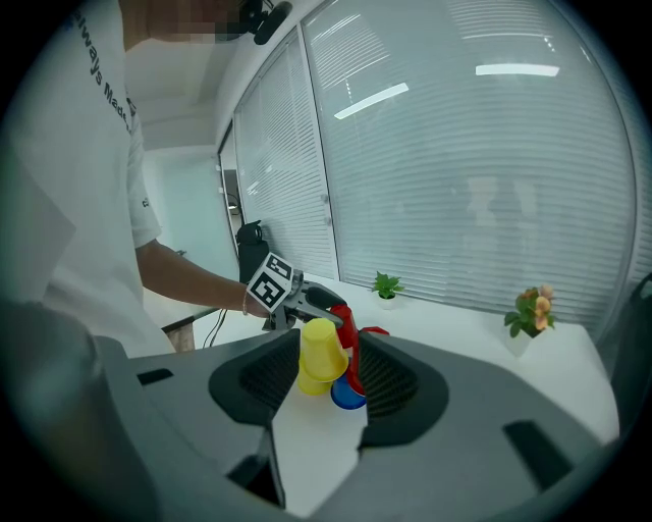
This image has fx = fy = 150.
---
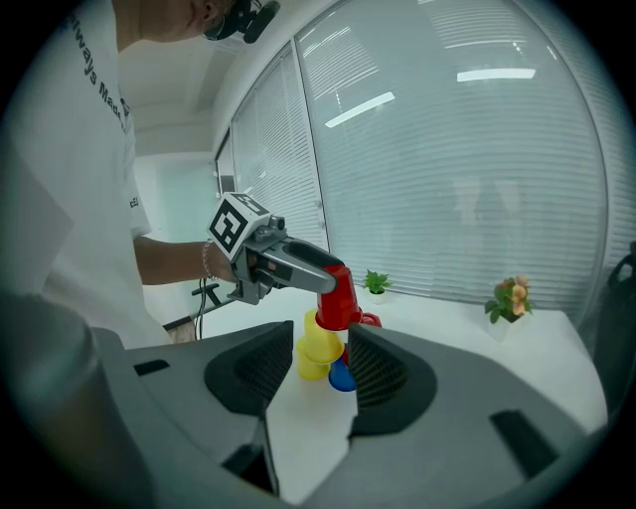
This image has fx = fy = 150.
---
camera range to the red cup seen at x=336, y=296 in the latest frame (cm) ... 17.9
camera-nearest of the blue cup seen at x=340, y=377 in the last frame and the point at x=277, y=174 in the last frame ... blue cup seen at x=340, y=377 in the last frame
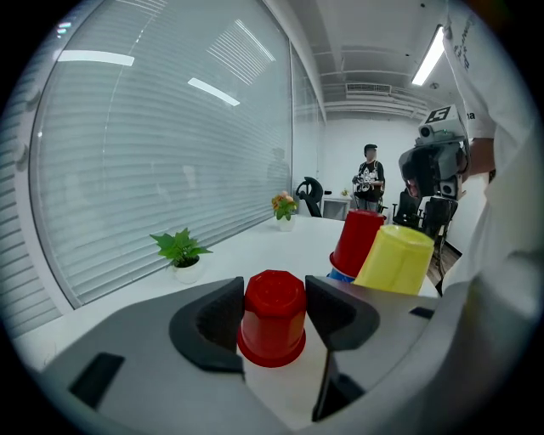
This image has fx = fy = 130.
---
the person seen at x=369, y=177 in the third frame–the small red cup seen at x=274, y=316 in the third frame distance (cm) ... 223.7
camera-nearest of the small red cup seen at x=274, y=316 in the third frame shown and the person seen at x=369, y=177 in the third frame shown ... small red cup
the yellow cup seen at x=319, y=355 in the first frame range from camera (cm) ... 18.6
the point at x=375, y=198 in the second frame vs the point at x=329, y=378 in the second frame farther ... point at x=375, y=198 in the second frame
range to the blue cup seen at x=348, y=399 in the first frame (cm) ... 19.3
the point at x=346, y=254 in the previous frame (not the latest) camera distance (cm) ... 66.2
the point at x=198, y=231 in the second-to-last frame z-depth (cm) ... 175.3
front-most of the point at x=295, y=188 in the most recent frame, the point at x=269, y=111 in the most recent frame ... point at x=269, y=111 in the most recent frame
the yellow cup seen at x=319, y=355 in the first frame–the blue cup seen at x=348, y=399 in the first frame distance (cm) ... 10.1
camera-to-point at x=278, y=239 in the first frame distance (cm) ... 102.0
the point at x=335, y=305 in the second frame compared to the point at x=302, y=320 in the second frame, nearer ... point at x=335, y=305 in the second frame
